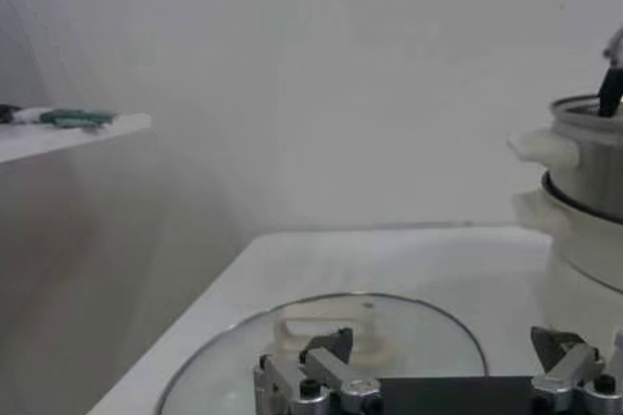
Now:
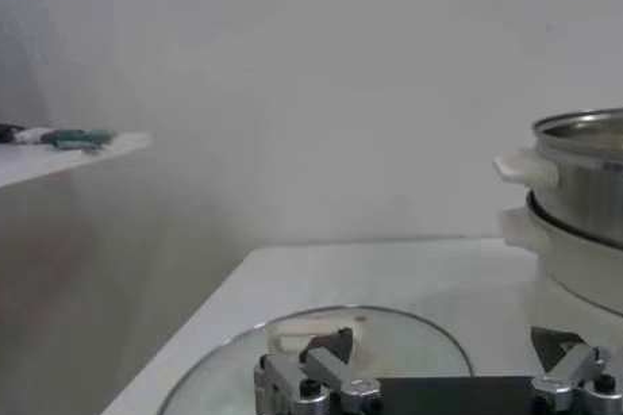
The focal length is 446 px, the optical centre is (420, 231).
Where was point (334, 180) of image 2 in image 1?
[340, 165]
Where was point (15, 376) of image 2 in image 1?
[20, 362]
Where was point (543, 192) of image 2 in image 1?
[561, 173]
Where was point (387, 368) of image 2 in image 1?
[394, 355]
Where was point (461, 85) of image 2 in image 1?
[471, 67]
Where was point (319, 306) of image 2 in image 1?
[325, 292]
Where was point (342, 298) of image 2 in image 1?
[350, 284]
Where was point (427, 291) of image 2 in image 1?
[436, 278]
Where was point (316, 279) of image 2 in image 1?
[322, 265]
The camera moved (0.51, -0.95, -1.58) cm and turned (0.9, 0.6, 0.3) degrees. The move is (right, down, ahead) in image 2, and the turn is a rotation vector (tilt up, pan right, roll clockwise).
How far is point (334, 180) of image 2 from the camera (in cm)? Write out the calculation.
In image 1: (340, 165)
Lens distortion: small
With the camera's turn undone = (340, 165) rotated by (-0.9, -0.6, -0.3) degrees = (335, 172)
Shift in y = 172 - 180 = -8 px, too small to triangulate
Estimated depth: about 71.7 cm
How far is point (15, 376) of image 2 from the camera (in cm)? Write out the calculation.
In image 1: (20, 362)
Lens distortion: small
With the camera's turn undone = (20, 362) rotated by (-0.9, -0.6, -0.3) degrees = (10, 373)
Shift in x = 10 - 15 = -5 px, too small to triangulate
Estimated depth: about 83.9 cm
